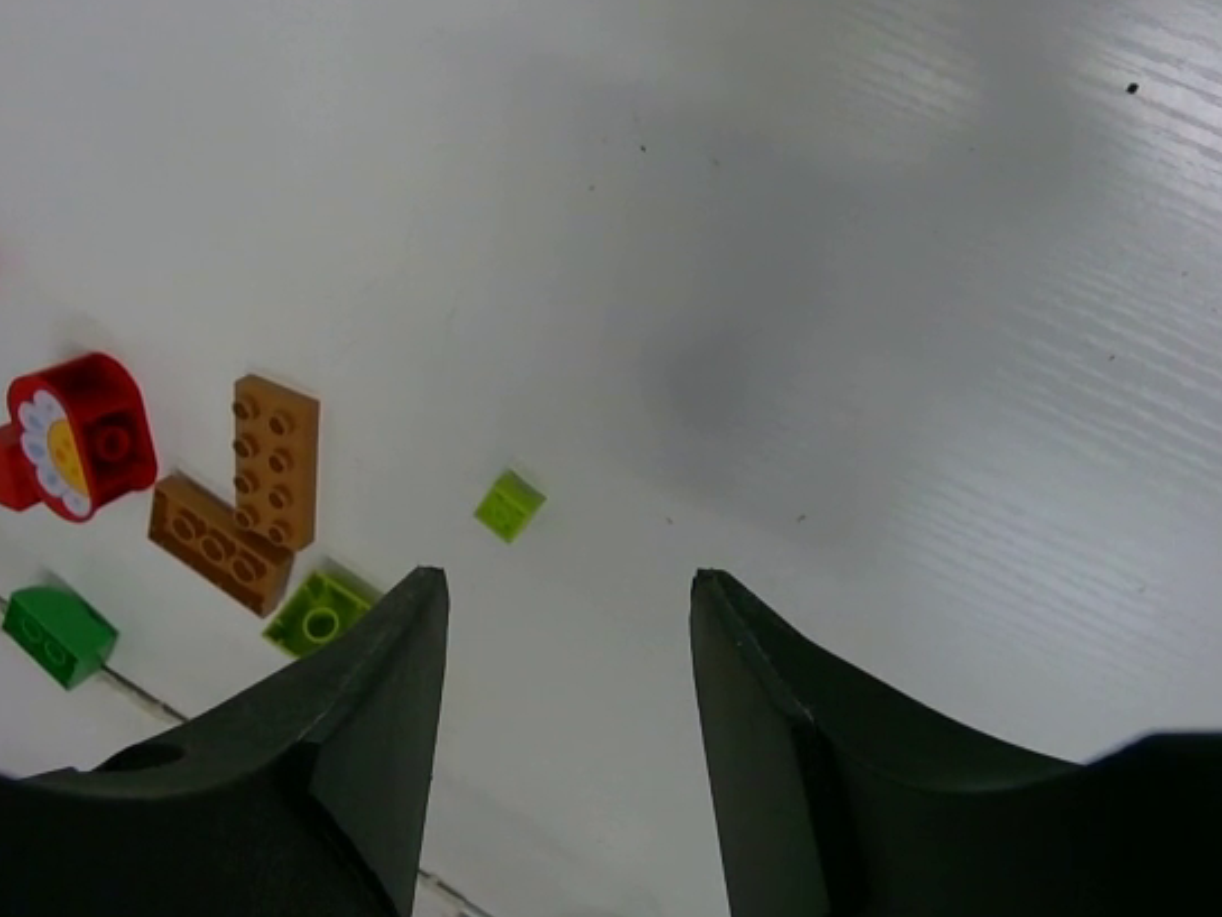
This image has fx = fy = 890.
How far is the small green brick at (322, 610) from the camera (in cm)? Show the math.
Physical size: about 3.6 cm
Edges: (287, 651), (349, 580)
Size in pixels = sqrt((349 - 287)^2 + (651 - 580)^2) = 94 px
Depth = focal length * physical size / size in pixels = 890 * 3.6 / 94 = 34.1 cm
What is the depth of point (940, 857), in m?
0.05
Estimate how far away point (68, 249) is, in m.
0.34
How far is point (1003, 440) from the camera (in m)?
0.23
